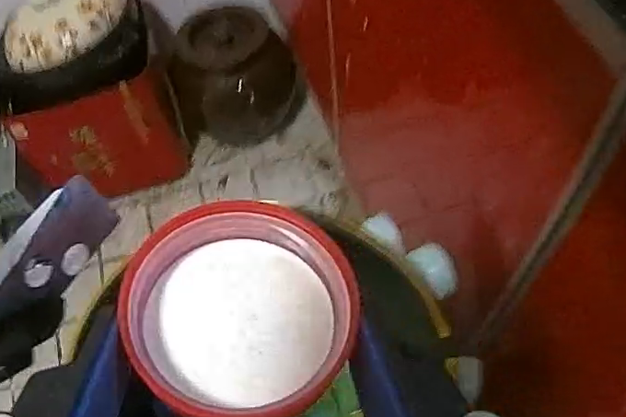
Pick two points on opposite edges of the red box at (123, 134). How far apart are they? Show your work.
Actual size ≈ 25.5 cm
Edge pixels: (33, 168), (176, 115)
Size in the image = √((176 - 33)² + (168 - 115)²) = 153 px
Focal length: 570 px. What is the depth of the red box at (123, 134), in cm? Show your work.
Depth = focal length × actual size / size in the image = 570 × 25.5 / 153 = 95.0 cm
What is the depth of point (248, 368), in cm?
10.7
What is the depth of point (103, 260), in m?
0.949
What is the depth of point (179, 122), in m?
0.956
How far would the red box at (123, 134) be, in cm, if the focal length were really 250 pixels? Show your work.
Depth = focal length × actual size / size in the image = 250 × 25.5 / 153 = 41.7 cm
